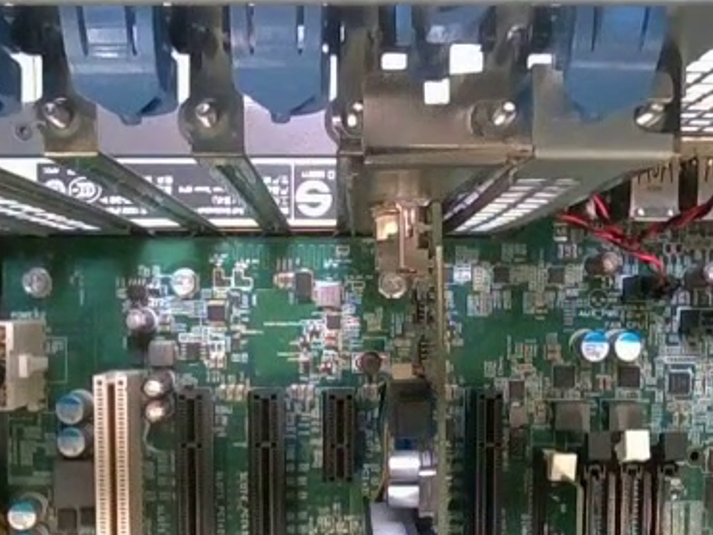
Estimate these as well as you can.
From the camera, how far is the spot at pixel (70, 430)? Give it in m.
0.205 m
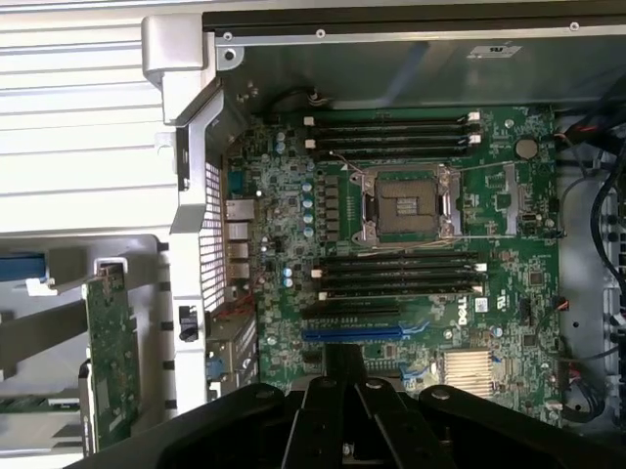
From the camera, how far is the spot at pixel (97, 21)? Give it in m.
0.372 m
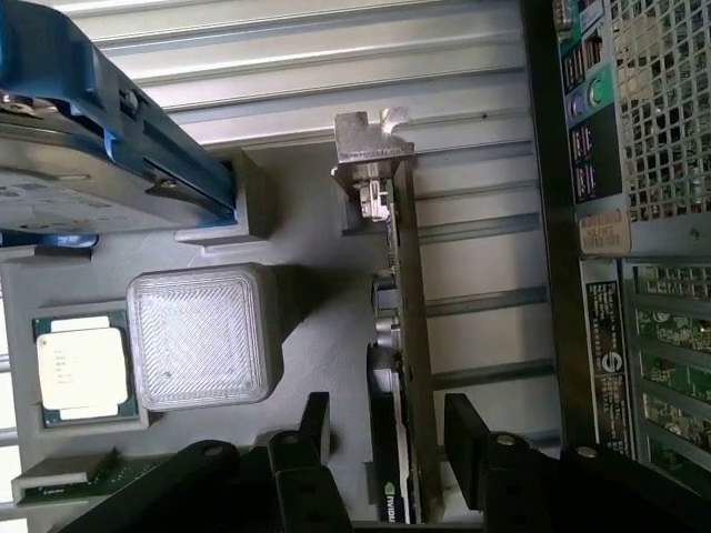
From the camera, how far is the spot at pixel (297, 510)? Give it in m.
0.076 m
